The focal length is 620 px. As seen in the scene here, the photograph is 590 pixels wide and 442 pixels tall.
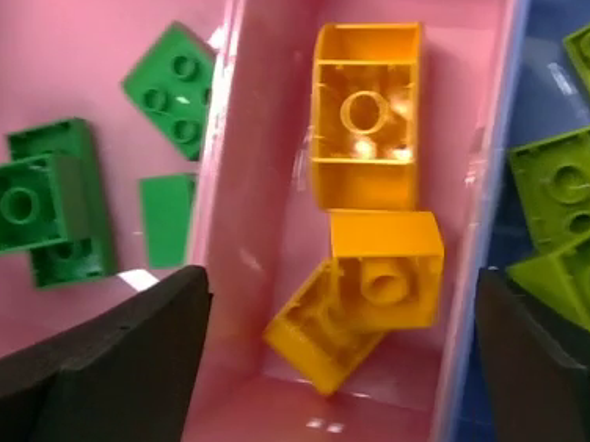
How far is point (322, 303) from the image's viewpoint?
21.3cm

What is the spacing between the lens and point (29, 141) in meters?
0.255

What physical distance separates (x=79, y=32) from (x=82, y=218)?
0.080m

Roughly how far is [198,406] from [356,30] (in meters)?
0.127

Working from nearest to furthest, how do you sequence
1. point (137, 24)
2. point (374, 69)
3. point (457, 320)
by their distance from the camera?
point (457, 320) → point (374, 69) → point (137, 24)

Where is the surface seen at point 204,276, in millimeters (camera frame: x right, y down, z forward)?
(-21, 13, 151)

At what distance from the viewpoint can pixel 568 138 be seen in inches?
7.40

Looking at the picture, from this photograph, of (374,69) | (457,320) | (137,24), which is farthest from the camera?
(137,24)

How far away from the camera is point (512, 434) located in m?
0.109

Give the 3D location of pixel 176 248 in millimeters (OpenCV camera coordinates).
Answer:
(-40, 9, 216)

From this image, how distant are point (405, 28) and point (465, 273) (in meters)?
0.084

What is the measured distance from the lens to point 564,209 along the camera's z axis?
19.1 centimetres

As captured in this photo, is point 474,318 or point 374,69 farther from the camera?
point 374,69

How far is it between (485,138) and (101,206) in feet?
0.520

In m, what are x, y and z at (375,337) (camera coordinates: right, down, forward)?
(0.027, 0.039, 0.206)

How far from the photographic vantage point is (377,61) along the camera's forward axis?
181 millimetres

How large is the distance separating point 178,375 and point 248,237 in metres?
0.079

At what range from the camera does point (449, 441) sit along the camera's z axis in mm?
156

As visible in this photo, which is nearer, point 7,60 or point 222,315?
point 222,315

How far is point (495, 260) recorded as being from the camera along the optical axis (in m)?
0.214

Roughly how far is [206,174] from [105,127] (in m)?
0.101

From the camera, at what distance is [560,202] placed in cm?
19.1

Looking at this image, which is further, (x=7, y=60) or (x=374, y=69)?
(x=7, y=60)
